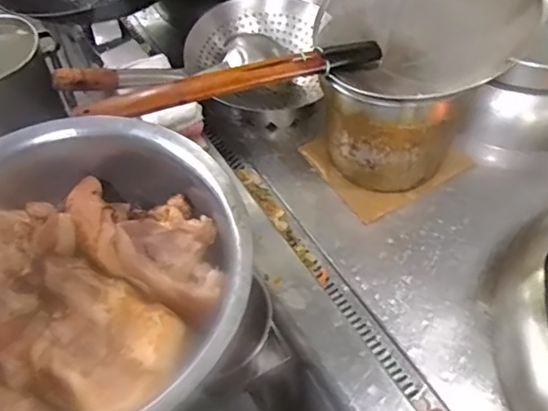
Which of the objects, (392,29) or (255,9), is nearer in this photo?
(392,29)

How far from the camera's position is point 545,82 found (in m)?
0.871

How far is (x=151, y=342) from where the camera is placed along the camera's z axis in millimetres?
484

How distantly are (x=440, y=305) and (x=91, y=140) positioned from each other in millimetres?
515

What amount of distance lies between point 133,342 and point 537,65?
2.300 ft

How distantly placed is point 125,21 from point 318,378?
751mm

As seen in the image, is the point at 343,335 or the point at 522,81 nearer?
the point at 343,335

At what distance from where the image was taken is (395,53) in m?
0.825

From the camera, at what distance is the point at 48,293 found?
1.932 feet

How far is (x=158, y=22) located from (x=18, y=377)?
78.9 centimetres

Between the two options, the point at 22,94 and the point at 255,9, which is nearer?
the point at 255,9

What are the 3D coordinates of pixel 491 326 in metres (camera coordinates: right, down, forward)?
(0.284, 0.160, 0.756)

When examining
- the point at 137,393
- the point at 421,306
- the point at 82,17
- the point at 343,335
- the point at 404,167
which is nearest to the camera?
the point at 137,393

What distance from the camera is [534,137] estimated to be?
3.130ft

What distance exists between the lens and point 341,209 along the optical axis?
0.907 metres

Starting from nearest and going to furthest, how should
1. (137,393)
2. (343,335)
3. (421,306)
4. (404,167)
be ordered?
(137,393)
(343,335)
(421,306)
(404,167)

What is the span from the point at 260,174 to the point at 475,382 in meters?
0.439

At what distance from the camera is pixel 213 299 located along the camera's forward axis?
50.8 centimetres

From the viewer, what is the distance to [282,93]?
0.944 metres

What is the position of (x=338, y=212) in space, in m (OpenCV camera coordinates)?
(0.103, 0.011, 0.905)

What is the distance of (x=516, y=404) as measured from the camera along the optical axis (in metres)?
0.713

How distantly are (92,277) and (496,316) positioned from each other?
521 millimetres

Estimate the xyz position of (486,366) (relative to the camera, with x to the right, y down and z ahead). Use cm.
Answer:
(27.1, 20.7, 73.6)
